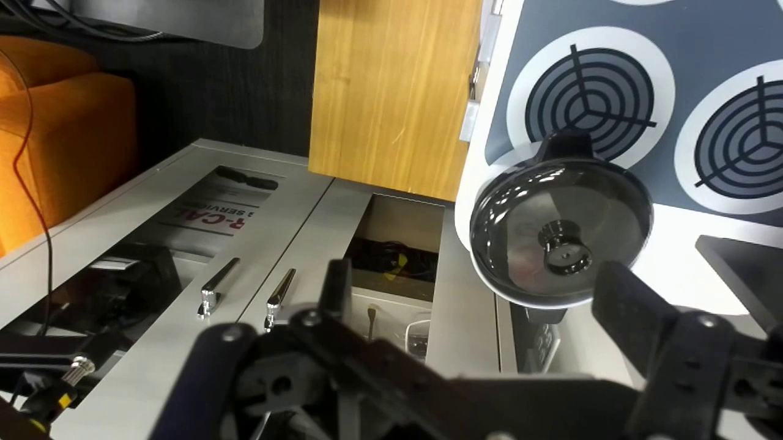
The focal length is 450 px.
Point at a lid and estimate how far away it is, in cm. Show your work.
Position in the image: (561, 220)
Opposite edges: (489, 284), (624, 169)
Size in the image = sqrt((624 - 489)**2 + (284 - 169)**2) = 177 px
Physical size ~ 12.2 cm
Depth = focal length * physical size / size in the image = 450 * 12.2 / 177 = 31.0 cm
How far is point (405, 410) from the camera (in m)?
0.080
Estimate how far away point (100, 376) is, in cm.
60.9
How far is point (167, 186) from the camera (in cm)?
107.6
